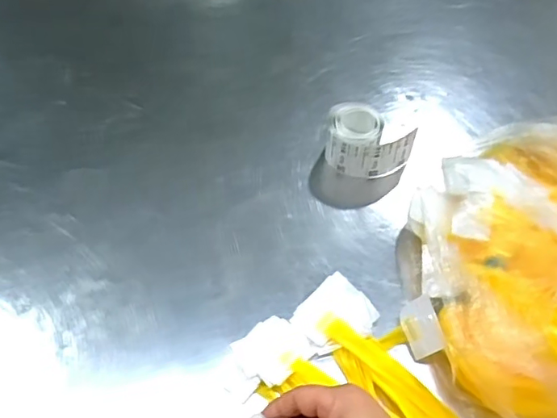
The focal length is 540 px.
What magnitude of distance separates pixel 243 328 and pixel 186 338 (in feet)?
0.20

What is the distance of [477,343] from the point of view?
486 millimetres

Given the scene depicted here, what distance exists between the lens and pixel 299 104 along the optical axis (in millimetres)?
757

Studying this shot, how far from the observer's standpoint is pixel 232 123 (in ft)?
2.42

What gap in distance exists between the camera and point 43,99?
30.04 inches

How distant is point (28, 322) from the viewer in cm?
58.3

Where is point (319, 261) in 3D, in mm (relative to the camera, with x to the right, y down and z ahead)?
(47, 60, 617)

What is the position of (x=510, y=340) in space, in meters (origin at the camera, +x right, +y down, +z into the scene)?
(0.205, 0.117, 0.474)

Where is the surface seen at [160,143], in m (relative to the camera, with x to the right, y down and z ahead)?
(-0.157, -0.088, 0.713)

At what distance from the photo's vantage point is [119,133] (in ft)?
2.38

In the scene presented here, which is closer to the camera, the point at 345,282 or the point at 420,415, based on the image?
the point at 420,415

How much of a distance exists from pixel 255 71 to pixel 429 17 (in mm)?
322

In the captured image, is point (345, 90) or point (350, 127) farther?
point (345, 90)

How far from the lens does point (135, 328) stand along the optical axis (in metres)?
0.58

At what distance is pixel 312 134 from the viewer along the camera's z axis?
0.73 m

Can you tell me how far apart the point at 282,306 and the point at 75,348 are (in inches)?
8.77

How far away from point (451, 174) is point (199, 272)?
31.2 cm

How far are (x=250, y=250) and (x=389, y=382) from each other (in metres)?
0.21

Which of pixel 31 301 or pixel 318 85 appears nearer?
pixel 31 301

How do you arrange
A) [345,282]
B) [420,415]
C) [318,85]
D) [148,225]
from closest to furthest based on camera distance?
1. [420,415]
2. [345,282]
3. [148,225]
4. [318,85]

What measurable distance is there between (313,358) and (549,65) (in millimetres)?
609

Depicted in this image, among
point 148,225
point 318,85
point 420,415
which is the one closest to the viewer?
point 420,415

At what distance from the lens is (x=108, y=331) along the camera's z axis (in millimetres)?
576
